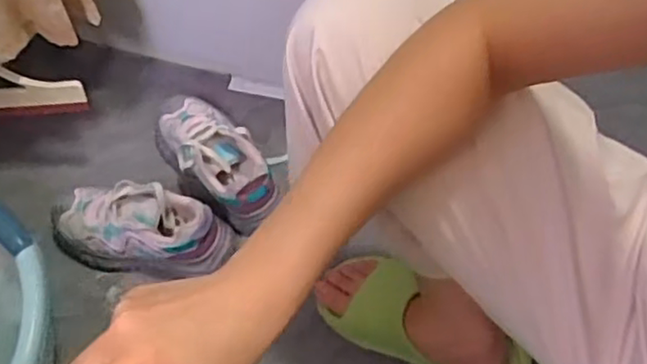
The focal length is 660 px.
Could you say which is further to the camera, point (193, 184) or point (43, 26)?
point (193, 184)

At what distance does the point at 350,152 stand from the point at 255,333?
0.122 m

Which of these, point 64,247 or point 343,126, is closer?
point 343,126

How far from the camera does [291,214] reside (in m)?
0.394

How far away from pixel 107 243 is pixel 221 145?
0.621 feet

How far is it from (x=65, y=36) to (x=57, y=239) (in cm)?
25.8

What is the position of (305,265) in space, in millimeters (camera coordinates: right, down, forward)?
(-11, 49, 385)

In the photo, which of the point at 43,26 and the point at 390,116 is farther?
the point at 43,26

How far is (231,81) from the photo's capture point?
0.976 meters

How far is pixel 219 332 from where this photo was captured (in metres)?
0.359

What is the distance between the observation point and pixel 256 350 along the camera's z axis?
0.368 m

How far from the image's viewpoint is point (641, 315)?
47.8 cm

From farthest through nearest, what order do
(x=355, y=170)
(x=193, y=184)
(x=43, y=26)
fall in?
(x=193, y=184) > (x=43, y=26) > (x=355, y=170)

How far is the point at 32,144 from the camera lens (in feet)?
3.122

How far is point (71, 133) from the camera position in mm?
959

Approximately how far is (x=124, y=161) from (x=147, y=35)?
0.200 meters

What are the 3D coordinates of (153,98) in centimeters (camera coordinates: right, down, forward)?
(-25.3, -12.4, 97.4)

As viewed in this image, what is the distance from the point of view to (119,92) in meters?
0.966

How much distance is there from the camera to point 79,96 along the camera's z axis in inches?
32.52

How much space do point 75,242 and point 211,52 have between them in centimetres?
34.1

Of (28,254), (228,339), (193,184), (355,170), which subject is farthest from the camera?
(193,184)

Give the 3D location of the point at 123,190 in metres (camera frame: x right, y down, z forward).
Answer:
(-0.248, 0.011, 0.813)

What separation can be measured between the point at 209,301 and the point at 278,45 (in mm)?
626
